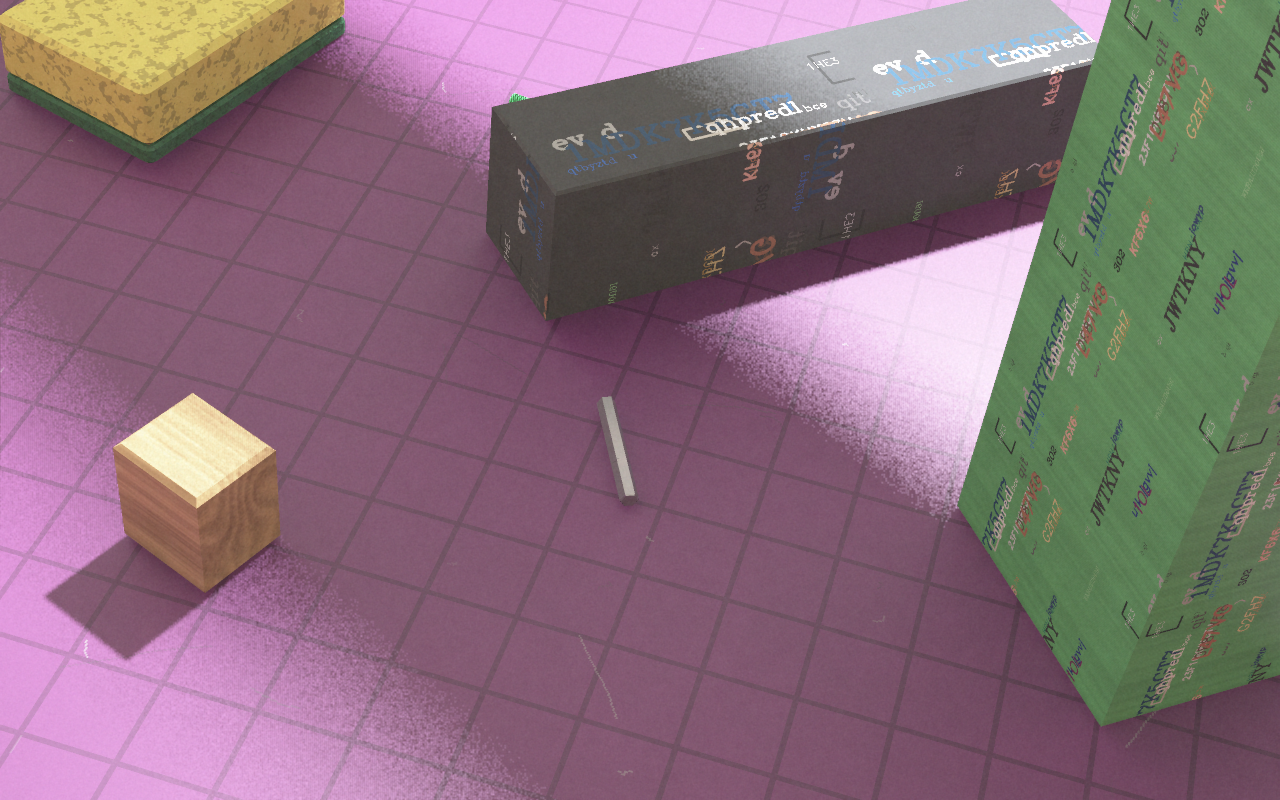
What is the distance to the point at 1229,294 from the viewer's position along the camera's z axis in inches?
14.99

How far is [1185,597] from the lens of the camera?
43.1 cm

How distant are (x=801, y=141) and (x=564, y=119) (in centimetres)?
6.5

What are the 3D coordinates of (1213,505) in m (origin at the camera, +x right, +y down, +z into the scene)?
(0.119, 0.022, 0.408)

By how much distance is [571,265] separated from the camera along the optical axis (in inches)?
20.86

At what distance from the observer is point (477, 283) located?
55.0 centimetres

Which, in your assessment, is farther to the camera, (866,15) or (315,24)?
(866,15)

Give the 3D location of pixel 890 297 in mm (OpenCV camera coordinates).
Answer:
(71, -29, 562)

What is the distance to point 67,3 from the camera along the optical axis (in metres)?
0.58

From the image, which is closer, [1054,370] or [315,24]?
[1054,370]

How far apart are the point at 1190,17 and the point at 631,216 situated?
0.19m

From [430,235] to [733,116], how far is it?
0.09 metres

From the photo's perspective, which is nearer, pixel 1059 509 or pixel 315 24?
pixel 1059 509

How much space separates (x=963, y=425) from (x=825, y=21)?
189 mm

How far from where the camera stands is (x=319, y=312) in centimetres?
53.6

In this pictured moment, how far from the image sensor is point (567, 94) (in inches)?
21.25

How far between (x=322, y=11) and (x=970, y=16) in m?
0.20

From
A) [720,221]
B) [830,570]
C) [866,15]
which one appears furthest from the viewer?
[866,15]

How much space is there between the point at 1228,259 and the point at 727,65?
210mm

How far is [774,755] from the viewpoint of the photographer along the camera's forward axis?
0.45 meters

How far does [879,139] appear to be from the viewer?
1.817 feet

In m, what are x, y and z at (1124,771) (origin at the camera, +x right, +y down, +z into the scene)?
(0.111, 0.085, 0.451)

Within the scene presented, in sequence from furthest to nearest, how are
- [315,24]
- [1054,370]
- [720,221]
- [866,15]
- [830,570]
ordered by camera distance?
1. [866,15]
2. [315,24]
3. [720,221]
4. [830,570]
5. [1054,370]
